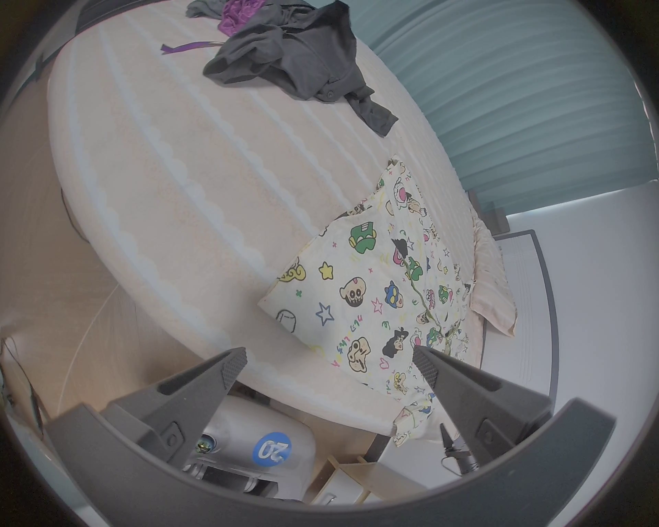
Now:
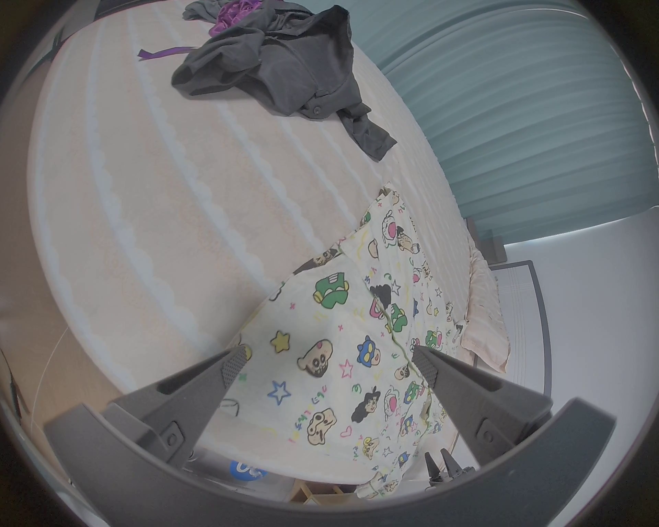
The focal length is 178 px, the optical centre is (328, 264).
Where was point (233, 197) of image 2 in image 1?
[280, 164]
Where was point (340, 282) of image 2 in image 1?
[369, 230]
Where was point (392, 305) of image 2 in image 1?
[409, 257]
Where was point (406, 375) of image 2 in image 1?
[426, 321]
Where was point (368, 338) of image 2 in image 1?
[392, 283]
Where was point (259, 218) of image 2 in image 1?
[301, 181]
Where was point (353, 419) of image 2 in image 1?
[385, 353]
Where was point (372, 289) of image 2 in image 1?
[393, 240]
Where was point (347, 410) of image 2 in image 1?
[379, 342]
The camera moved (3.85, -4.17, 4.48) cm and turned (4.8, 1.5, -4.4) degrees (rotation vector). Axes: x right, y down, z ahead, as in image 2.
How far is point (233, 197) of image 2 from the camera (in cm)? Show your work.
Match in image 1: (280, 164)
Lens distortion: too large to triangulate
Depth by eye ≈ 15.5 cm
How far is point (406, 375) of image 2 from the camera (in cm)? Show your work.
Match in image 1: (426, 321)
Lens distortion: too large to triangulate
Depth by eye ≈ 28.1 cm
